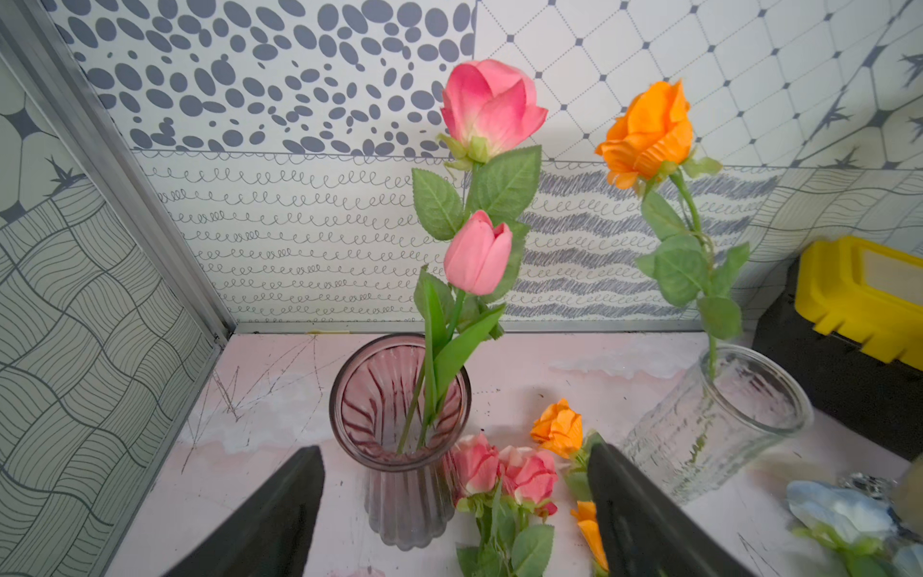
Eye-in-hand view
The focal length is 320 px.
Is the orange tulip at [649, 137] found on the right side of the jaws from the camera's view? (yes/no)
yes
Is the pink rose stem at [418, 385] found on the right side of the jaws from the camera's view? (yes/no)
no
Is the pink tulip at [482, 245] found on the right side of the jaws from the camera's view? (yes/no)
yes
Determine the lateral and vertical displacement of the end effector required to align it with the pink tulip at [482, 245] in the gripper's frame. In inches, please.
0.6 inches right, then 0.8 inches up
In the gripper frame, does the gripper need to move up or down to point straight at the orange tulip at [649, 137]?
up
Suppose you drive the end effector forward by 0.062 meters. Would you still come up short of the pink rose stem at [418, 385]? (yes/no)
yes
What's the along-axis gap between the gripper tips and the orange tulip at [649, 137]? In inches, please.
7.0 inches
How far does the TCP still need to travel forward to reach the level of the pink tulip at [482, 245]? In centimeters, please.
11.3 centimeters
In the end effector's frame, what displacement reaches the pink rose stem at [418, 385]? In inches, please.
1.1 inches left, then 3.8 inches down, then 5.1 inches forward
